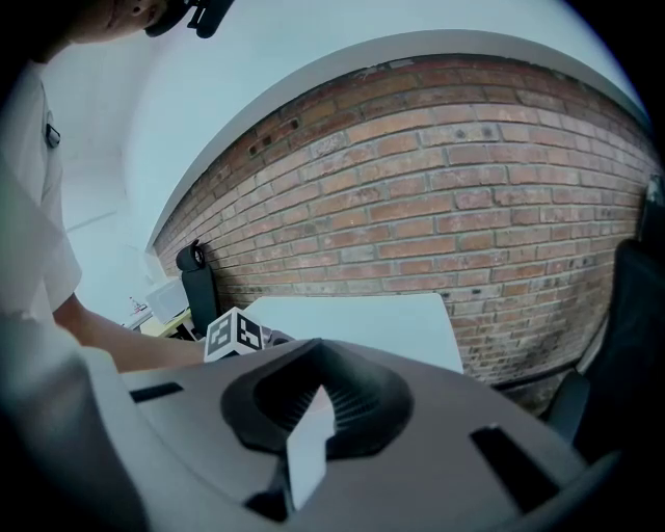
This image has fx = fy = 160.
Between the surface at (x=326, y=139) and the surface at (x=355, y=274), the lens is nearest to the surface at (x=326, y=139).
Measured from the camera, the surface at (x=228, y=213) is 0.628 m away.
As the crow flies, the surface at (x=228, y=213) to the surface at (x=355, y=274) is 0.625 m.
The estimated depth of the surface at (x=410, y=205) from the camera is 0.380 m.
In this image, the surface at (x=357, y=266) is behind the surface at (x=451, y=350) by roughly 0.252 m.
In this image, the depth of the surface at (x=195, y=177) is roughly 0.533 m.
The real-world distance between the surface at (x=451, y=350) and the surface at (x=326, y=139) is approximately 0.610 m.
